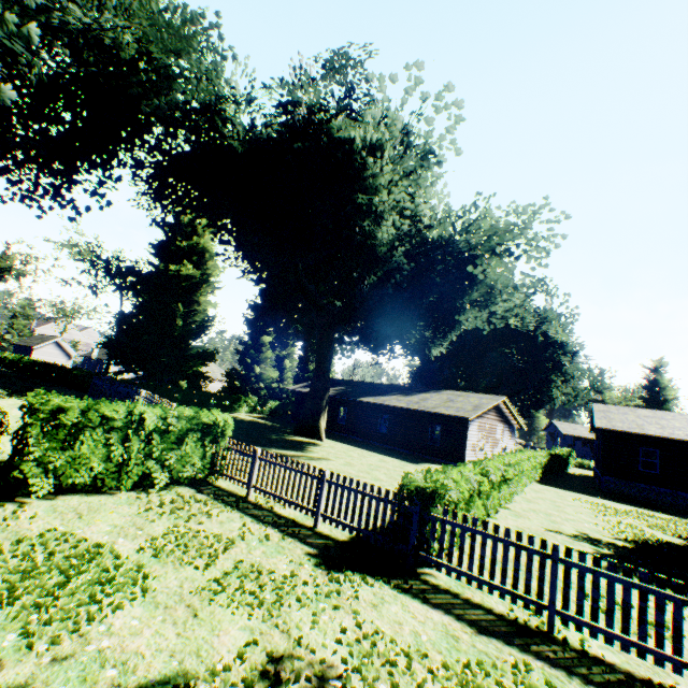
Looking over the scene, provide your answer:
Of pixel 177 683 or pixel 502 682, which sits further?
pixel 502 682

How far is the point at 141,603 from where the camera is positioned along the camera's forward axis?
4.71m

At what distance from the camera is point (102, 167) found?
69.5 ft

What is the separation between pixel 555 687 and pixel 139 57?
2545 cm

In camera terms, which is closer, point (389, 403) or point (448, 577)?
point (448, 577)

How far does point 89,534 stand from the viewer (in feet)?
20.7

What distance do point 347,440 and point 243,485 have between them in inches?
799

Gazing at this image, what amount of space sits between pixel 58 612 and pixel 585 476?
41.4m

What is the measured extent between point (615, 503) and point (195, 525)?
78.4 ft

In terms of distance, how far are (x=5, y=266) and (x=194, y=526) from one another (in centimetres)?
7598

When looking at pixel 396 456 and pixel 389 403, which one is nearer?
pixel 396 456

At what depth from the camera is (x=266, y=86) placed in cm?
2230

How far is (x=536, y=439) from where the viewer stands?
79.0 m

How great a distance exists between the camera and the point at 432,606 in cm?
588

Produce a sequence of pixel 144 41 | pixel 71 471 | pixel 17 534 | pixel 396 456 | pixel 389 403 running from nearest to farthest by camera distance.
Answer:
pixel 17 534, pixel 71 471, pixel 144 41, pixel 396 456, pixel 389 403

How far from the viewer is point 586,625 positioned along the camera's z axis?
550 centimetres

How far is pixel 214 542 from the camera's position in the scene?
22.1 feet

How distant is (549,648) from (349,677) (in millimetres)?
3427

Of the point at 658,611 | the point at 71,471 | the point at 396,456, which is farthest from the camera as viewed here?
the point at 396,456

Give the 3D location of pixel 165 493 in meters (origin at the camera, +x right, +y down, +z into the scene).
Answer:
(-4.65, 3.90, 8.94)

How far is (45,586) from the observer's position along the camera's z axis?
15.2 feet

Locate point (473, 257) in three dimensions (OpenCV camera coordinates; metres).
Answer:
(8.42, -5.62, 22.36)

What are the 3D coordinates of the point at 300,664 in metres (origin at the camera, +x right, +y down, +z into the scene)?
(-0.52, 3.84, 4.12)
